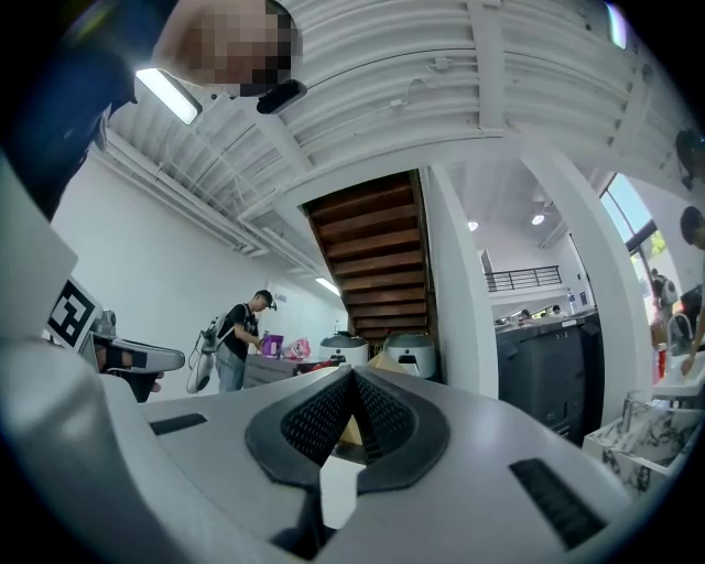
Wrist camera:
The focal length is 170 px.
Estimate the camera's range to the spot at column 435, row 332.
It's about 227.4 cm away.
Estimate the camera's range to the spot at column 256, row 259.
It's about 255.3 cm away.
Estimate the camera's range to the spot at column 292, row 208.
It's about 167.4 cm away.
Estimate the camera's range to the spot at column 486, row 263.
It's about 599.2 cm away.
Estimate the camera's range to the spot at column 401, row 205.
It's about 164.5 cm away.
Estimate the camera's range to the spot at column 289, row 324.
It's about 313.0 cm away.
